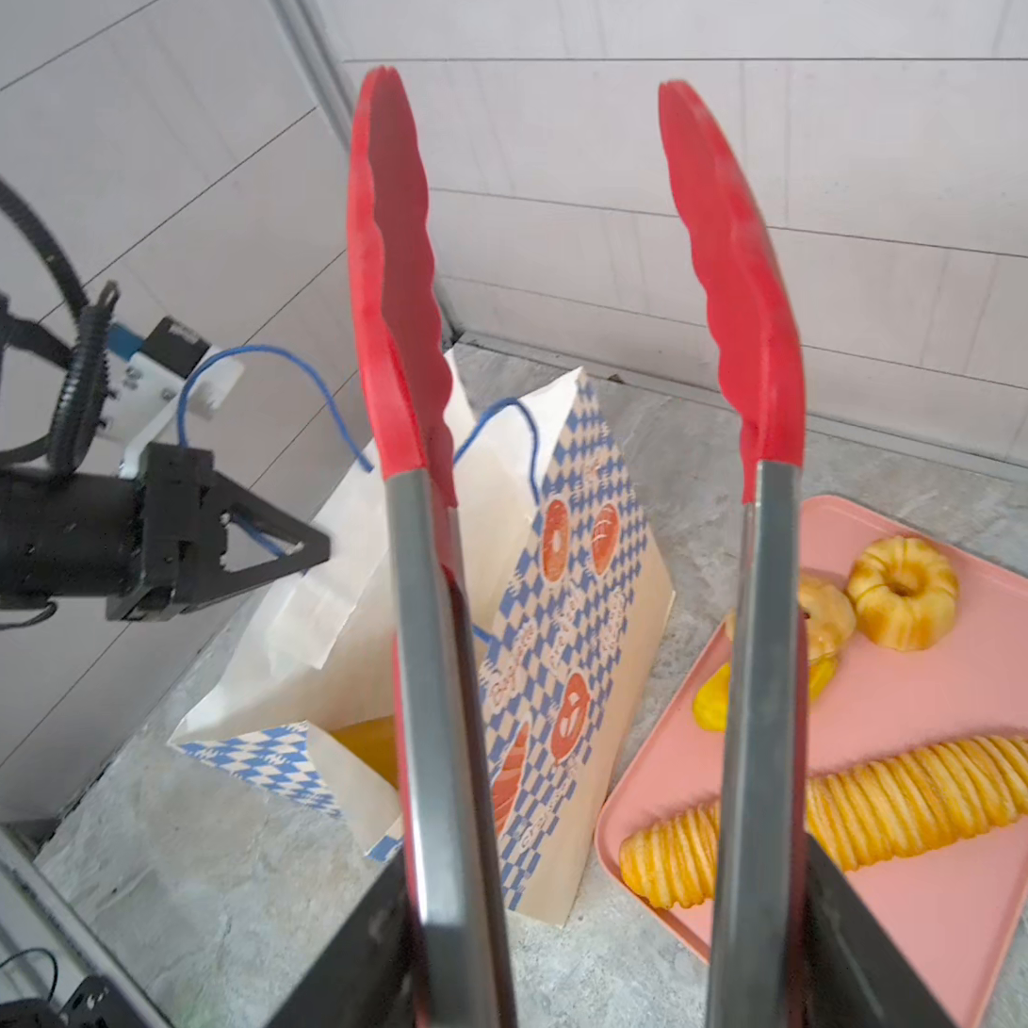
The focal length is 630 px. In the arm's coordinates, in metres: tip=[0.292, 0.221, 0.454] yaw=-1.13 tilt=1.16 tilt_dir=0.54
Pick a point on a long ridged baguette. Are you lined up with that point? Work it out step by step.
Long ridged baguette: at (907, 795)
Going straight down, the gripper lands at: (755, 1015)
Error right in the image ≈ 0.124 m
Error up in the image ≈ 0.114 m
Image right, in the arm's axes = (cos(yaw), sin(yaw)) = (cos(-1.13), sin(-1.13)) = (0.427, -0.904)
Image up, in the arm's axes = (-sin(yaw), cos(yaw)) = (0.904, 0.427)
Move = error right × image right + error up × image up = 0.124 × (0.427, -0.904) + 0.114 × (0.904, 0.427) = (0.156, -0.063) m
New position = tip + move = (0.292, 0.221) + (0.156, -0.063) = (0.448, 0.158) m
Distance to move = √(0.156² + (-0.063)²) = 0.168 m
Lined up (within 0.02 m)? 0.168 ≥ 0.02, so no
